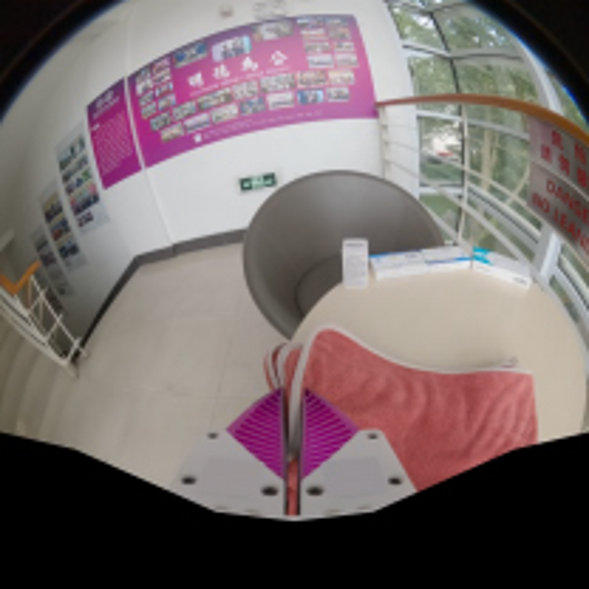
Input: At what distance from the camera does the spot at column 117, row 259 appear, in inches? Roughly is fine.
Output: About 97 in.
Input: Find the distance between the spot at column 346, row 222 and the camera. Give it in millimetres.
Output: Close to 1019 mm.
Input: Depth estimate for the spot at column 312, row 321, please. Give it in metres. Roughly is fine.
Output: 0.39 m or so.
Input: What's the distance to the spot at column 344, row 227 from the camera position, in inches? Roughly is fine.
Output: Roughly 40 in from the viewpoint.
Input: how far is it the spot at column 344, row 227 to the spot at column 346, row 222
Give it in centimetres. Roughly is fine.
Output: Somewhere around 3 cm.
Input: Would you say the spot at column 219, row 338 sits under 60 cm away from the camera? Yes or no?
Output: no
